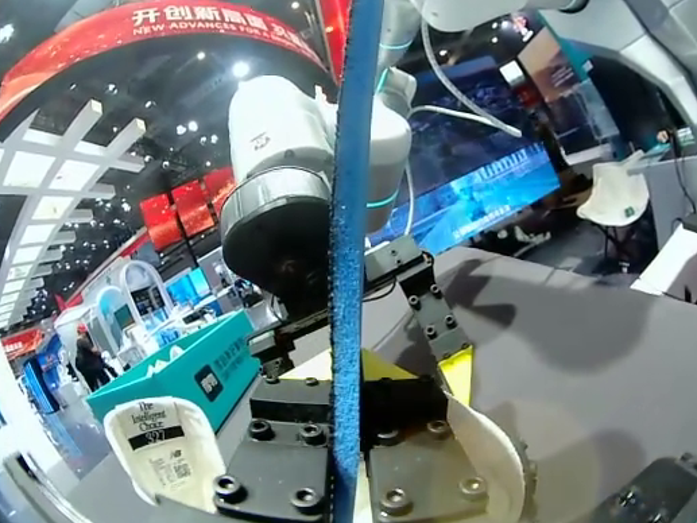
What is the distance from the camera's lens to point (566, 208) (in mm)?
2645

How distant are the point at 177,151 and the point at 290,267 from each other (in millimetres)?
7312

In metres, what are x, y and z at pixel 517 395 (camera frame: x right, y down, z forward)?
(0.149, 0.123, 0.204)

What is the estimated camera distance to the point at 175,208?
607.6 centimetres

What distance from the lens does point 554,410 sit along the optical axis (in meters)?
0.16

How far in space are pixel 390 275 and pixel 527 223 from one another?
352.7 cm

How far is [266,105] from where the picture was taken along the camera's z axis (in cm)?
22.7

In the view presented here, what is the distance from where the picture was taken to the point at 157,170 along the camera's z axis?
5664 millimetres

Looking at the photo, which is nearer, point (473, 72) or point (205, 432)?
point (205, 432)

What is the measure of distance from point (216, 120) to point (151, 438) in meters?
6.83

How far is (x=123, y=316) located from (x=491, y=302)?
236.19 inches

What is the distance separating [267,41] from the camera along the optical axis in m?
3.68

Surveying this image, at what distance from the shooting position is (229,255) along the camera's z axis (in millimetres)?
147

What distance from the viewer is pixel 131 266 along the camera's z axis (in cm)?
480.9

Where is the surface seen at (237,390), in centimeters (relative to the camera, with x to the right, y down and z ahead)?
(-21.9, 25.5, 49.5)

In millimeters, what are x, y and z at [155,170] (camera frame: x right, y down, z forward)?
(-4801, -2162, 5629)

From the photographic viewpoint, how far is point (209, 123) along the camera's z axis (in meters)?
5.37

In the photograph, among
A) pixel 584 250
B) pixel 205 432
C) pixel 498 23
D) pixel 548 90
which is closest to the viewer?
pixel 205 432

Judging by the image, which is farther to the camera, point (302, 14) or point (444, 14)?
point (302, 14)

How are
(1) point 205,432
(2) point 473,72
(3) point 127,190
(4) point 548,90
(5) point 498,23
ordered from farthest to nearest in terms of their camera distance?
(3) point 127,190 → (5) point 498,23 → (4) point 548,90 → (2) point 473,72 → (1) point 205,432

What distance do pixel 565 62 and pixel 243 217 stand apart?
5927mm

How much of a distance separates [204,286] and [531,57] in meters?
8.49

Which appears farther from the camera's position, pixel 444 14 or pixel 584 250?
pixel 584 250
